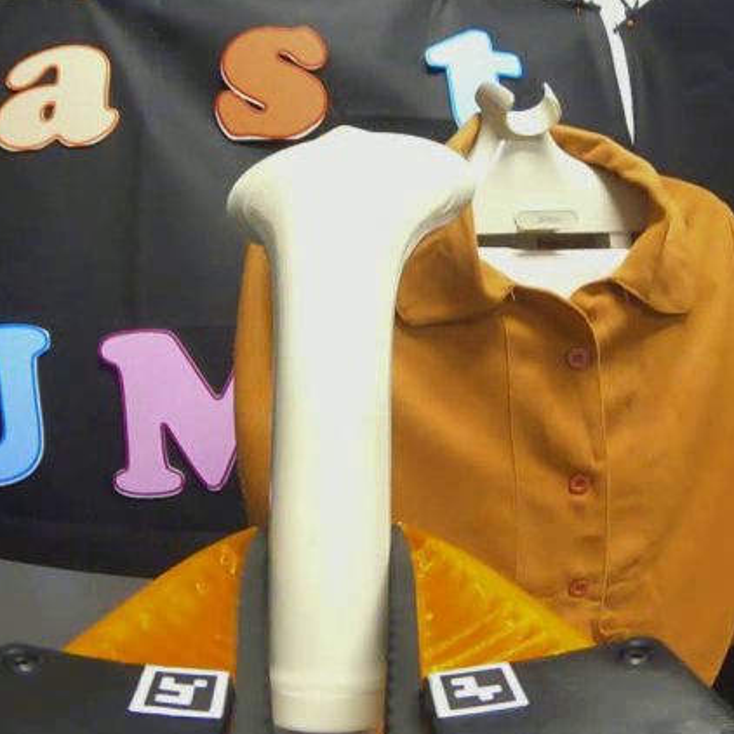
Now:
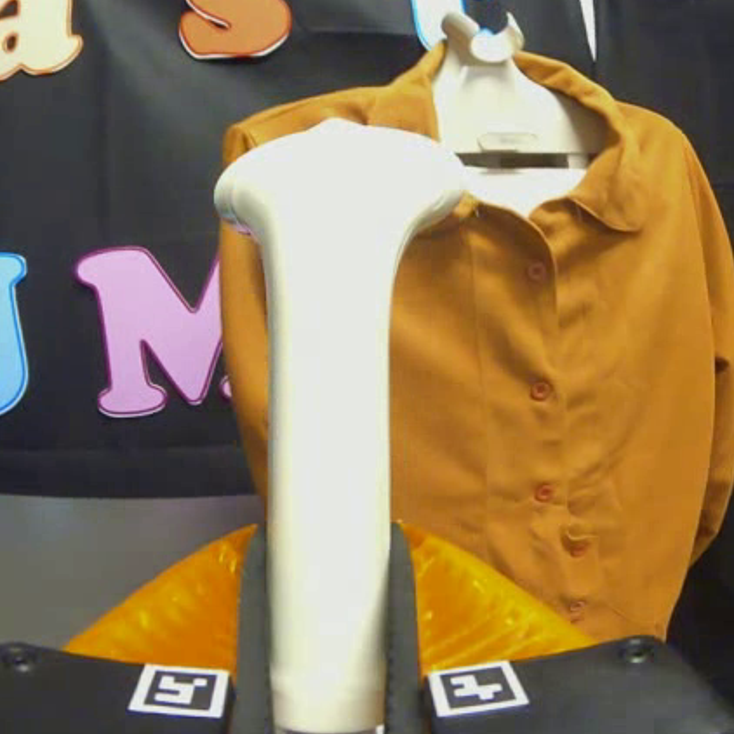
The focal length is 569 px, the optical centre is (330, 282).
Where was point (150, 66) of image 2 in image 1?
[185, 146]
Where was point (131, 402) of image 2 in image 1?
[148, 483]
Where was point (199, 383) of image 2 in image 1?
[219, 470]
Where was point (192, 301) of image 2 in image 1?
[216, 388]
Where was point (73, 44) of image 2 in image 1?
[110, 117]
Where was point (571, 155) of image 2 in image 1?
[613, 234]
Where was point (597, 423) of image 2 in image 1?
[639, 516]
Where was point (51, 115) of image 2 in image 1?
[84, 189]
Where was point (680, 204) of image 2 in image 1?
[728, 284]
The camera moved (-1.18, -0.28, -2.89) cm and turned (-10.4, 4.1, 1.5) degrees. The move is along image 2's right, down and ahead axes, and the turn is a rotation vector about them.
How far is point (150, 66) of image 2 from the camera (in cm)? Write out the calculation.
Match in image 1: (185, 146)
Lens distortion: too large to triangulate
Depth: about 84.5 cm
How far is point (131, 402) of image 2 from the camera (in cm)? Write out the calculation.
Match in image 1: (148, 483)
Lens distortion: too large to triangulate
Depth: about 86.1 cm
